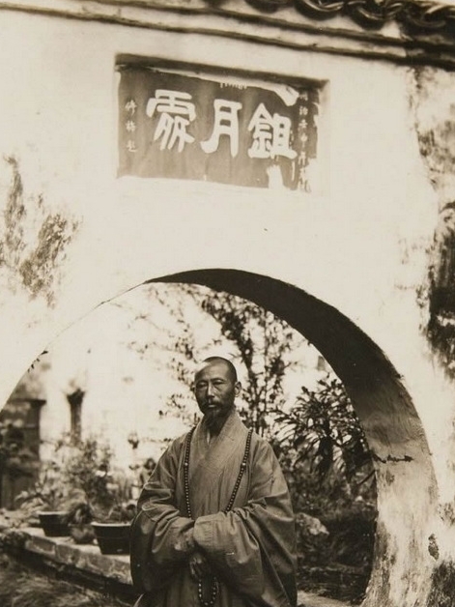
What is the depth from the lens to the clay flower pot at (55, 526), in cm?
1029.7
